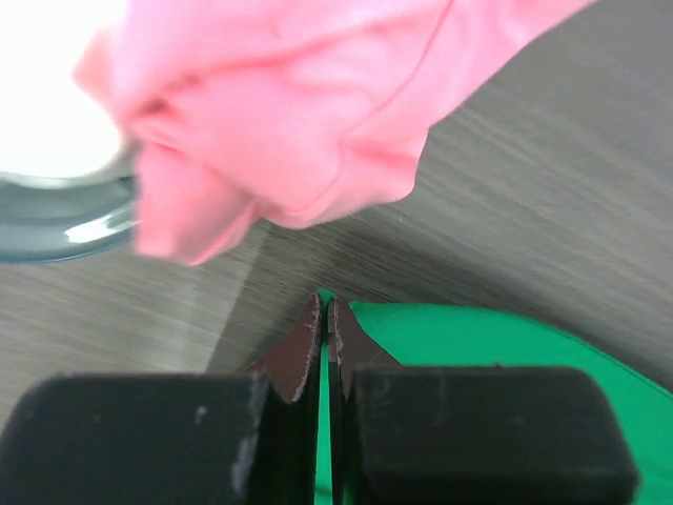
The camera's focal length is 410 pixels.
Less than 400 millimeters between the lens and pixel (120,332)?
Yes
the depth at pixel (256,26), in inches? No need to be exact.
5 inches
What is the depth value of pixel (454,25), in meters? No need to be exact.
0.14 meters
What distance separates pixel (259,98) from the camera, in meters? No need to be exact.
0.13 meters
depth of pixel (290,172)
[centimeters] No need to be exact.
14 centimeters
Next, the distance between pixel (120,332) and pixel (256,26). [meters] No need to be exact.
0.20 meters
